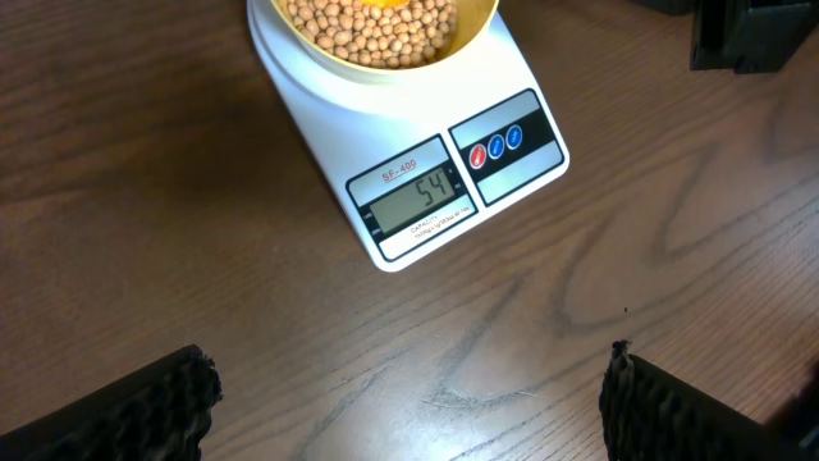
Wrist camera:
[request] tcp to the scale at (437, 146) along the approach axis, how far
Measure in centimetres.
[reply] Along the gripper's pointing direction, the scale at (437, 146) lies ahead of the fingertips by 18.1 cm.
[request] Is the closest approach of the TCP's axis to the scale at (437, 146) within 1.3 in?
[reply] Yes
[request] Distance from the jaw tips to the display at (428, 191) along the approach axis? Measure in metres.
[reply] In the pointing direction, the distance still to close between the jaws and the display at (428, 191) is 0.169 m.
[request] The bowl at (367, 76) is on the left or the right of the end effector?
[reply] The bowl at (367, 76) lies to the gripper's left.
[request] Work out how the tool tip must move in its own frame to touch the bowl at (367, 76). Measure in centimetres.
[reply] The hand-frame displacement from the fingertips to the bowl at (367, 76) is 2.3 cm left, 5.0 cm up and 15.1 cm forward.
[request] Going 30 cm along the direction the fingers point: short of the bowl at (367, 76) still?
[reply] No
